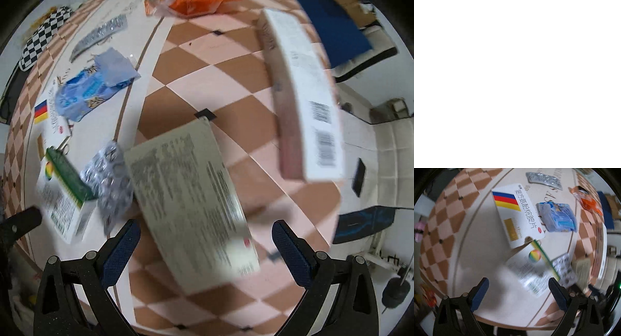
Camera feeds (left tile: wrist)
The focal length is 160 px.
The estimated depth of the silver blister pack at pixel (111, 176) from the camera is 13 cm.
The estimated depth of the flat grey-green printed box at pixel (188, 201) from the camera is 12 cm.
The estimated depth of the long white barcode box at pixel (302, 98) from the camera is 10 cm.
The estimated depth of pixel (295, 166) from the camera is 11 cm.
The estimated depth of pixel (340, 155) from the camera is 10 cm.
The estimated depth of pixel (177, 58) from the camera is 13 cm.
